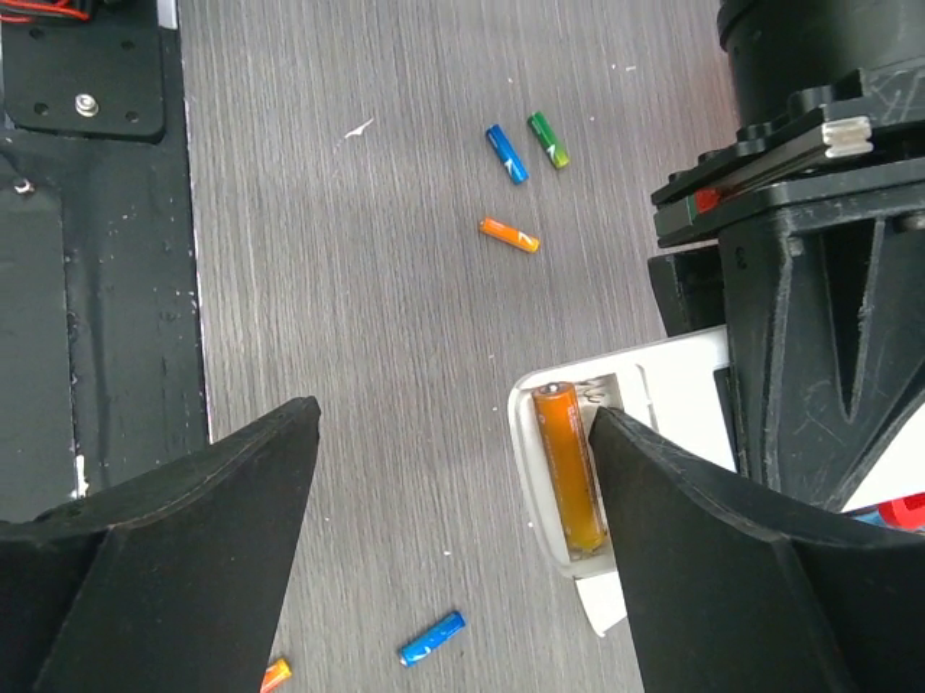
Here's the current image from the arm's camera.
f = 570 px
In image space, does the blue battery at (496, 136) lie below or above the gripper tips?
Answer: above
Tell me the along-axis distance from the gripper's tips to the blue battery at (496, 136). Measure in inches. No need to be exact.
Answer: 11 in
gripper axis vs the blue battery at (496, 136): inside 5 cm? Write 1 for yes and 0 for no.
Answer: 0
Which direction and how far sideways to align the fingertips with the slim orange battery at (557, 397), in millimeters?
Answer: 25 mm to the right
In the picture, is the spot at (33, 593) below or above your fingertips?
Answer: below
